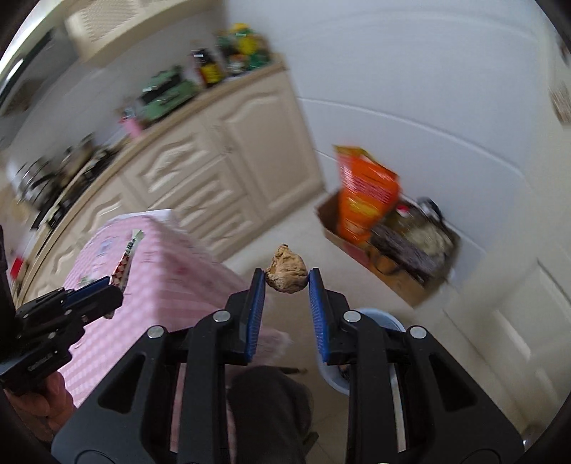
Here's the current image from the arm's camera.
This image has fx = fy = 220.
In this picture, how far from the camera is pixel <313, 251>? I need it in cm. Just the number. 107.2
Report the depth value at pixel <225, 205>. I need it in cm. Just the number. 101.7
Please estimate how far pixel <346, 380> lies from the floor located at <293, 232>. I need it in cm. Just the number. 78.9
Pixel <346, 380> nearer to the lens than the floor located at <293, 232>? Yep.
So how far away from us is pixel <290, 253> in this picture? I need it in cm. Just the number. 13.0
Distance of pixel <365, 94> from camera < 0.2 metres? Nope.
